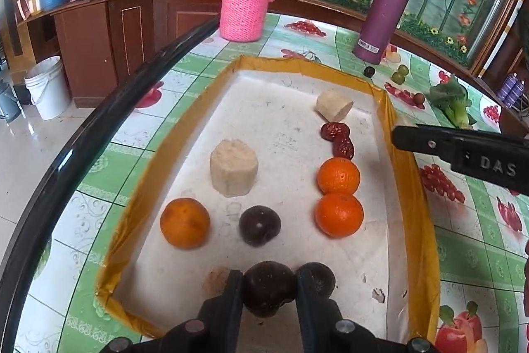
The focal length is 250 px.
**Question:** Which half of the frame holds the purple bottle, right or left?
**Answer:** right

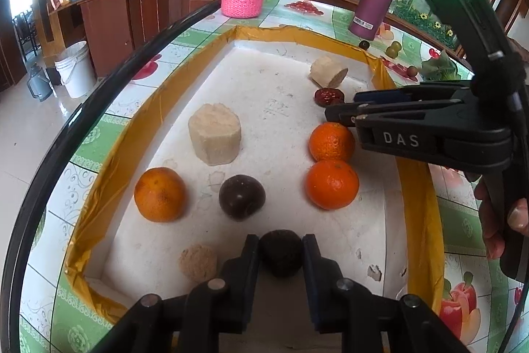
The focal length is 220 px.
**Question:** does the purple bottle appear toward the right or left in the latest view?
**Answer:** right

